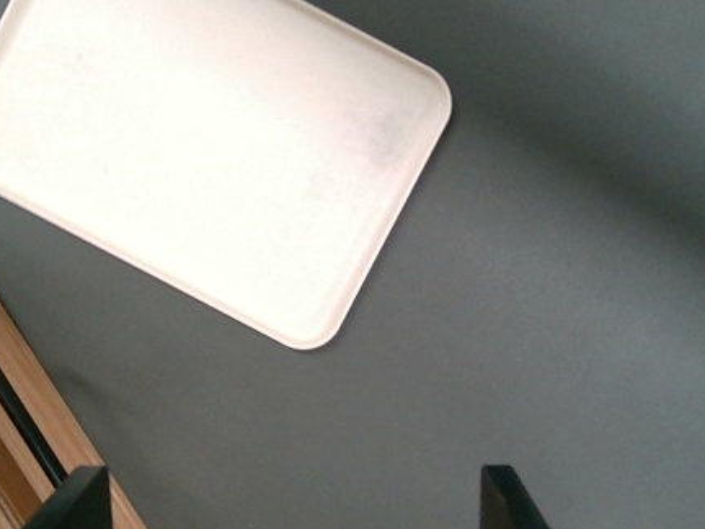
The distance between the camera and the surface at column 488, row 402 comes out to 56 centimetres.
The surface at column 263, row 420 lies at a distance from the surface at column 284, row 97 of about 28 centimetres.
In this image, the depth of the surface at column 436, row 391 is roughly 56 centimetres.
